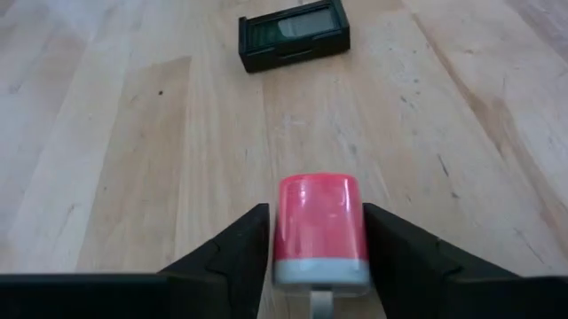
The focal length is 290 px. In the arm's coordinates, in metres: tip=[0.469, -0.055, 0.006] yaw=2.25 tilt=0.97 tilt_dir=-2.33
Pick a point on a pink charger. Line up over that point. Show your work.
Pink charger: pixel (320, 245)
Spot straight below the gripper: (312, 212)
Offset right in the picture ≈ 0.004 m
Offset up in the picture ≈ -0.020 m
Picture right, in the arm's axes = (cos(yaw), sin(yaw)) = (cos(2.25), sin(2.25)) = (-0.628, 0.778)
Picture up, in the arm's axes = (-sin(yaw), cos(yaw)) = (-0.778, -0.628)
Move = offset right · picture right + offset up · picture up = 0.004 · (-0.628, 0.778) + (-0.020) · (-0.778, -0.628) = (0.013, 0.016) m
Goal = tip + move = (0.469, -0.055) + (0.013, 0.016) = (0.482, -0.039) m
Distance to move = √(0.013² + 0.016²) = 0.021 m
Lined up before moving (within 0.02 m)? 0.021 ≥ 0.02, so no
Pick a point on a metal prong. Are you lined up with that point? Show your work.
Metal prong: pixel (320, 296)
Spot straight below the gripper: (312, 212)
Offset right in the picture ≈ 0.003 m
Offset up in the picture ≈ -0.032 m
Picture right, in the arm's axes = (cos(yaw), sin(yaw)) = (cos(2.25), sin(2.25)) = (-0.628, 0.778)
Picture up, in the arm's axes = (-sin(yaw), cos(yaw)) = (-0.778, -0.628)
Move = offset right · picture right + offset up · picture up = 0.003 · (-0.628, 0.778) + (-0.032) · (-0.778, -0.628) = (0.023, 0.022) m
Goal = tip + move = (0.469, -0.055) + (0.023, 0.022) = (0.492, -0.033) m
Distance to move = √(0.023² + 0.022²) = 0.032 m
Lined up (within 0.02 m)? 0.032 ≥ 0.02, so no
